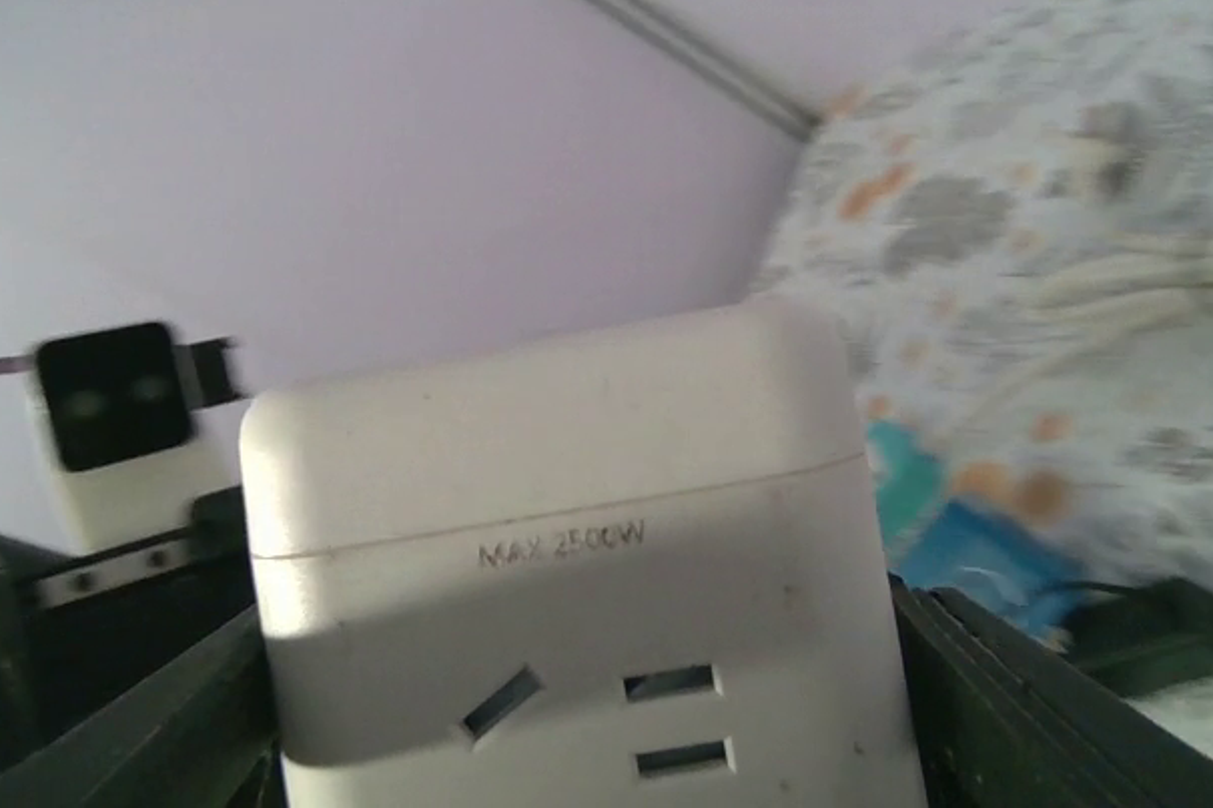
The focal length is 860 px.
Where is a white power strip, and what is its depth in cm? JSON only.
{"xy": [562, 526], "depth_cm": 7.6}
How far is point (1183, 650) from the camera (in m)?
0.295
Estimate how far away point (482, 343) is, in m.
0.775
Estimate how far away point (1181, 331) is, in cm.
38.8
